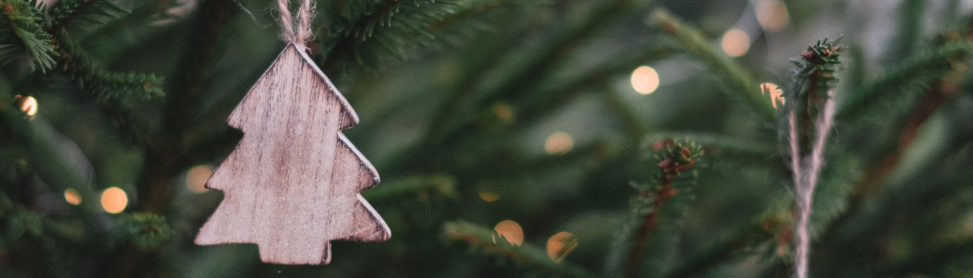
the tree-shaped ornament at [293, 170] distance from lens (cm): 21.9
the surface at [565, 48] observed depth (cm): 30.9
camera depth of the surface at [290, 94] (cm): 21.7
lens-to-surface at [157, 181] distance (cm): 25.8
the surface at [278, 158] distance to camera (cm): 21.9
